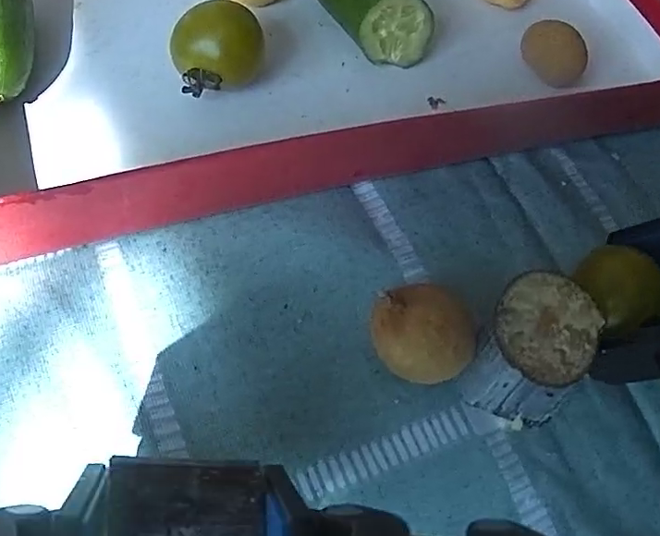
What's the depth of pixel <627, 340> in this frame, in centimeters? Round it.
19 cm
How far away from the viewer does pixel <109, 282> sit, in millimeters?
209 mm
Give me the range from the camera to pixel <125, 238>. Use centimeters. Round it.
22 cm
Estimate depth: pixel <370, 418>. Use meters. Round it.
0.20 m
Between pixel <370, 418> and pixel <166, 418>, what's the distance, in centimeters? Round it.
6 cm
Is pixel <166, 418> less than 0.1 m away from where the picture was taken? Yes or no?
No
